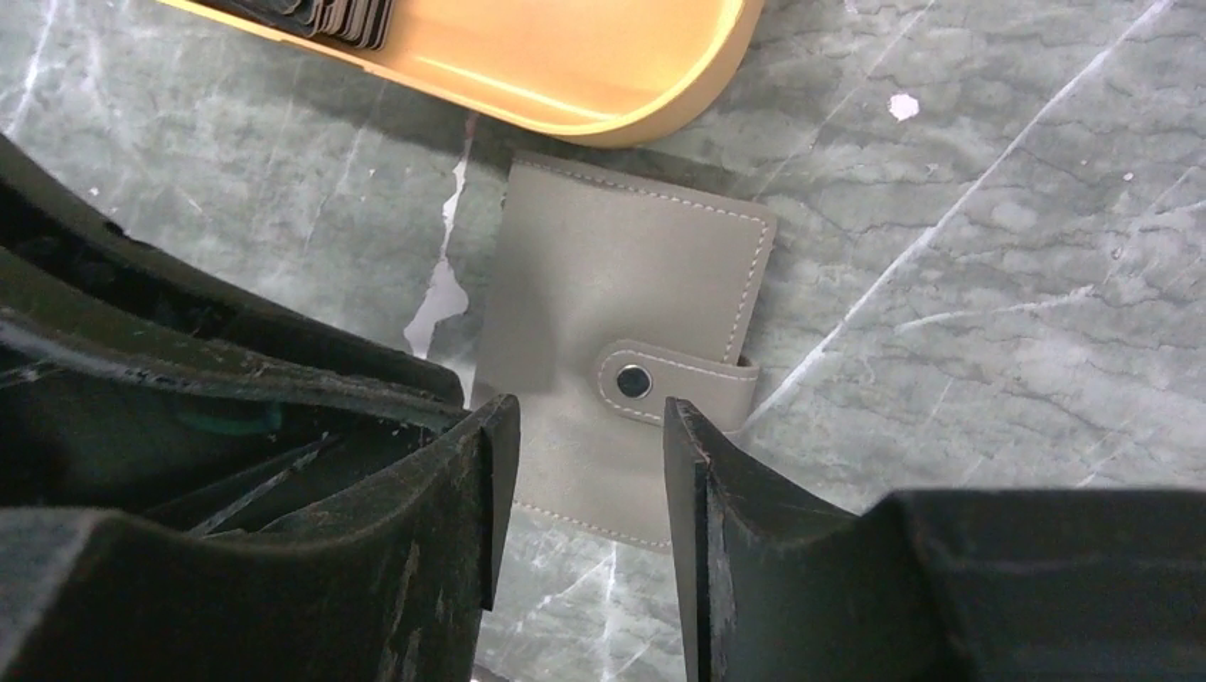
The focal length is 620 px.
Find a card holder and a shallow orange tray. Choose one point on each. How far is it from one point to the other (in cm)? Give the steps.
Card holder: pixel (630, 256), depth ≈ 16.9 cm
Shallow orange tray: pixel (596, 71), depth ≈ 17.4 cm
Difference in the image plane ≈ 5.4 cm
Depth difference = 17.4 − 16.9 = 0.5 cm
Straight-line distance = √(difference in the image plane² + depth difference²) = √(5.4² + 0.5²) = 5.4 cm
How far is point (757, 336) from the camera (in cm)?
18.0
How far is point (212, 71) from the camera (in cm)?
21.2
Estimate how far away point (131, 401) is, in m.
0.103
